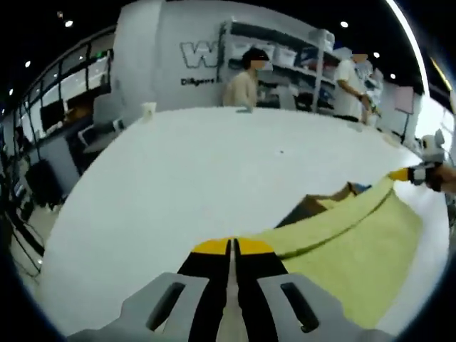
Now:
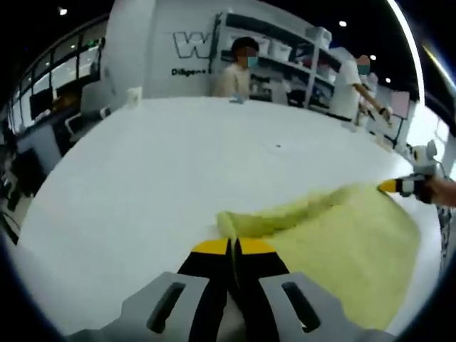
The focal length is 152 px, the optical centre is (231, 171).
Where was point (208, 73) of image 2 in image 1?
[216, 81]
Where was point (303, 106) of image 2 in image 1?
[312, 109]
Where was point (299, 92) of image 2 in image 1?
[306, 96]
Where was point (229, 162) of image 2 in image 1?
[238, 167]
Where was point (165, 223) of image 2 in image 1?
[187, 215]
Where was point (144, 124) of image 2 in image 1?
[161, 135]
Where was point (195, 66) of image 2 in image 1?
[204, 75]
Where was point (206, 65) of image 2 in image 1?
[214, 74]
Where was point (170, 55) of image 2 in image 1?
[178, 66]
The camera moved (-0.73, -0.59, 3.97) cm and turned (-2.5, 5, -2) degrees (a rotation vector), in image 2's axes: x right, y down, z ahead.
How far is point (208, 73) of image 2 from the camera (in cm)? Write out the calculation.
In image 1: (216, 81)
Lens distortion: too large to triangulate
Estimated depth ≈ 203.0 cm
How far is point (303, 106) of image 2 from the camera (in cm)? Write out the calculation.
In image 1: (312, 109)
Lens distortion: too large to triangulate
Estimated depth ≈ 210.6 cm
